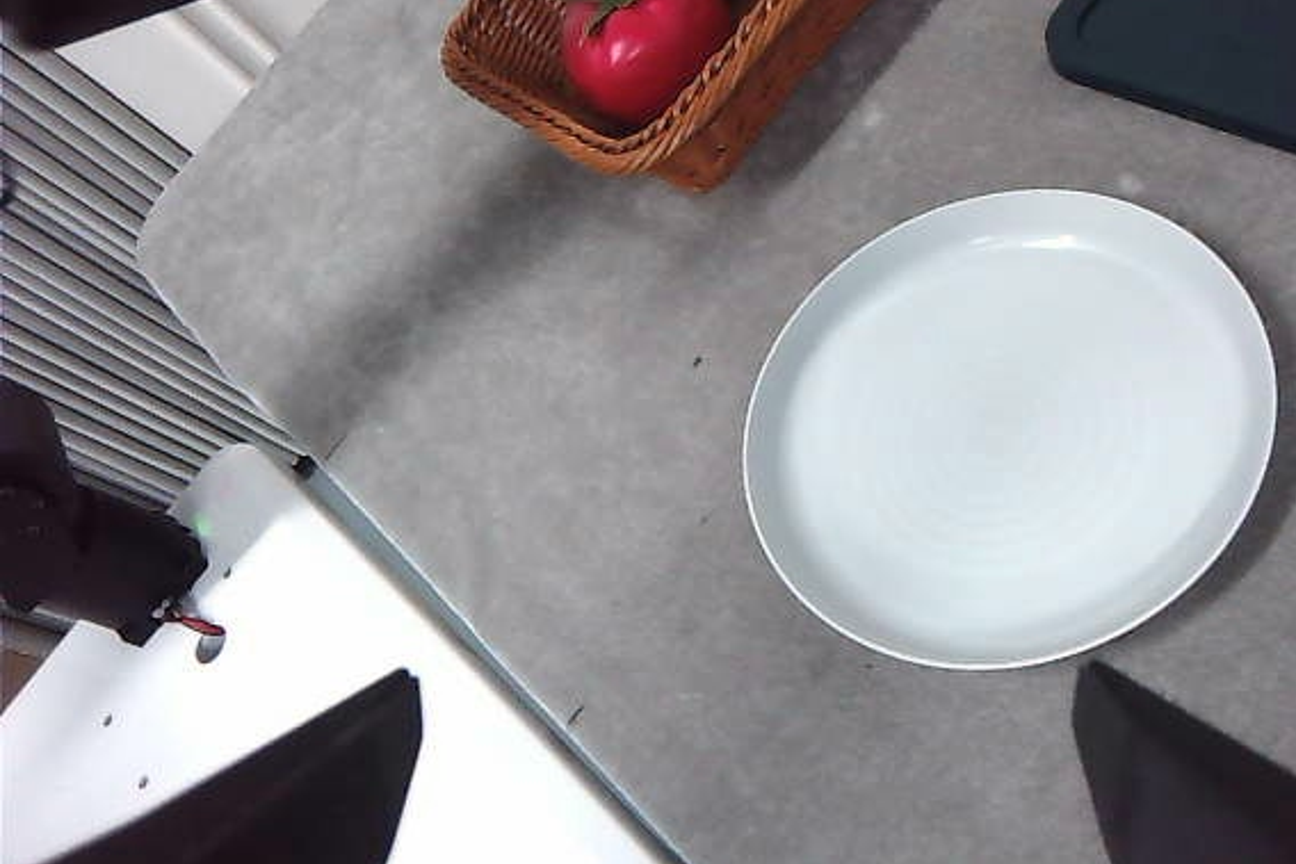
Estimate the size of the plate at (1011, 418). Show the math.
True size: about 18.3 cm
Edge pixels: (744, 430), (1272, 430)
Size in the image = 1272 - 744 = 528 px
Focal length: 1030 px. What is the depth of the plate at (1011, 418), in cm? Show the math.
Depth = focal length * true size / size in the image = 1030 * 18.3 / 528 = 35.7 cm
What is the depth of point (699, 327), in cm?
46.1
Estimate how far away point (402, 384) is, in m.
0.53
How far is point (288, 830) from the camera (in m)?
0.09
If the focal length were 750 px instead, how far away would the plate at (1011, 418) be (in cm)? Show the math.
Depth = focal length * true size / size in the image = 750 * 18.3 / 528 = 26.0 cm
